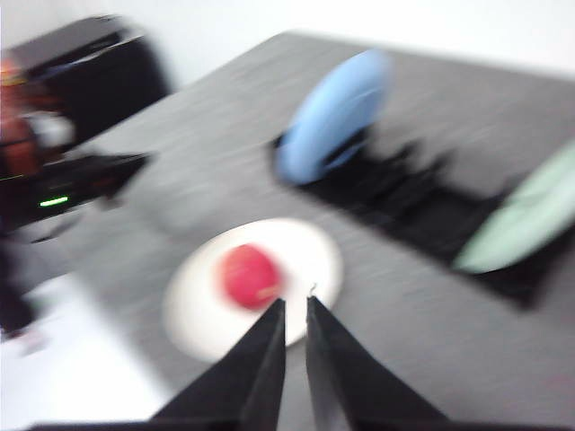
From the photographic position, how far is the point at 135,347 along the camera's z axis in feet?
1.613

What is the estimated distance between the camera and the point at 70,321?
53.8cm

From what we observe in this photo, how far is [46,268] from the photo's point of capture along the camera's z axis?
62.2 centimetres

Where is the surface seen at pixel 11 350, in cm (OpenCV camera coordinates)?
(-36.3, 17.4, 51.9)

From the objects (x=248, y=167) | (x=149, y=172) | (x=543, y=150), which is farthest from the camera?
(x=149, y=172)

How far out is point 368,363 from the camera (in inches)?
3.36

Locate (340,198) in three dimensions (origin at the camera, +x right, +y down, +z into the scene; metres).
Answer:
(0.064, -0.022, 0.577)

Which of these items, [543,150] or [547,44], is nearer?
[543,150]

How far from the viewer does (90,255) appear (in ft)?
2.041

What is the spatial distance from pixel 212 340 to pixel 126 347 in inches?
4.62

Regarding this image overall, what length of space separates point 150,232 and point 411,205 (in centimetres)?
39.5

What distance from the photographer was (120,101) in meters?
1.736

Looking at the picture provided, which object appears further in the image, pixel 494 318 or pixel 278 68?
pixel 278 68

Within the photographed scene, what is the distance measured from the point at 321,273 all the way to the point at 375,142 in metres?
0.294

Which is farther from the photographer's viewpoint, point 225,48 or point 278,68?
point 225,48

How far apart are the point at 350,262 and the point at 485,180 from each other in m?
0.233

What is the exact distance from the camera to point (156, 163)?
77.2cm

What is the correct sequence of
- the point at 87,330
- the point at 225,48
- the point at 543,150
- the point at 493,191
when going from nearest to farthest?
the point at 87,330
the point at 493,191
the point at 543,150
the point at 225,48

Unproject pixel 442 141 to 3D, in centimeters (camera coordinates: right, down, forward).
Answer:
(23.8, -11.8, 65.9)

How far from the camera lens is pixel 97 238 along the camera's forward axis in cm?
64.9

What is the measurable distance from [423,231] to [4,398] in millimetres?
544

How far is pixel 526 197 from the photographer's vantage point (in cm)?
48.0

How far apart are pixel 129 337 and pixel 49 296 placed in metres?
0.164
